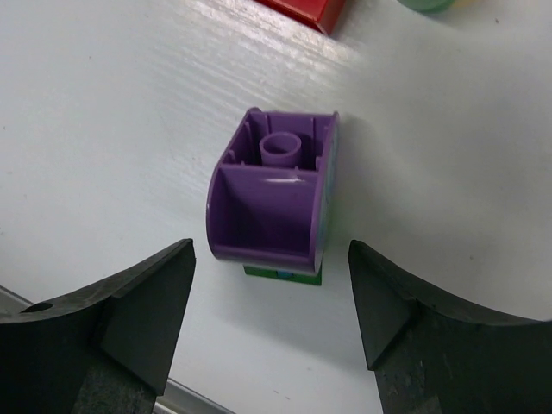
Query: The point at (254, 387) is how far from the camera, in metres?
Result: 0.198 metres.
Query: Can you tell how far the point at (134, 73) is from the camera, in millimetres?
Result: I'd estimate 149 millimetres.
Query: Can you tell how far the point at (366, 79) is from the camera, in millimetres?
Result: Roughly 128 millimetres.
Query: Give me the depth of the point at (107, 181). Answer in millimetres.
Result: The depth is 172 millimetres.
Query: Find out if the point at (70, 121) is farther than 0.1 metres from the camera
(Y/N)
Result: Y.
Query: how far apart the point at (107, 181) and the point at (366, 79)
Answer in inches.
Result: I get 5.3 inches.
